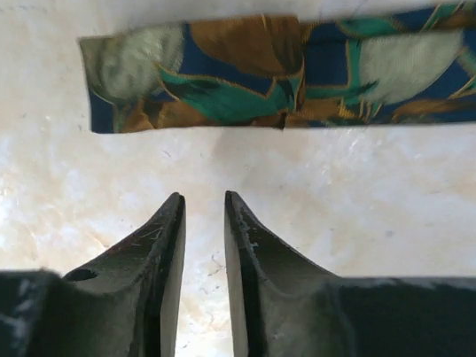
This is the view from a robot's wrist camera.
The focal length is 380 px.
Operator: How far do I shift left or right to line up with the fabric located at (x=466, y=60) in inches?
Robot: Right by 4.0 in
Operator: how much further does the gripper need to advance to be level with the fabric
(in inches)
Robot: 1.5 in
